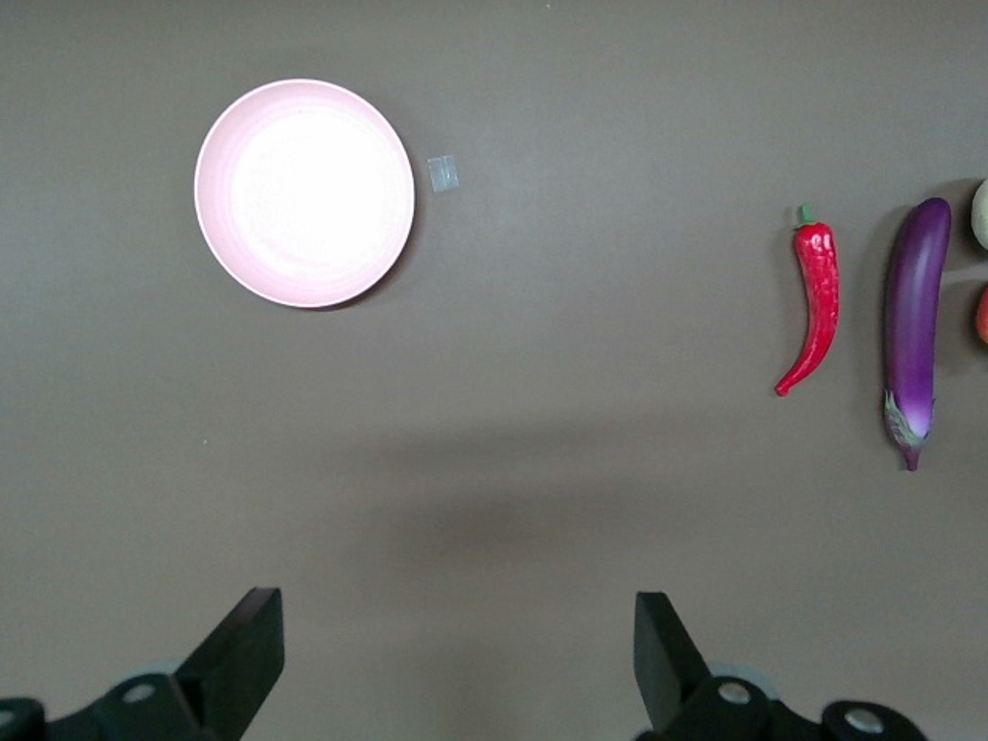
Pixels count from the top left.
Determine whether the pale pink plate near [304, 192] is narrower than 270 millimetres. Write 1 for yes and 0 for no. 1
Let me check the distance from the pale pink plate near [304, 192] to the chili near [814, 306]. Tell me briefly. Estimated: 479 millimetres.
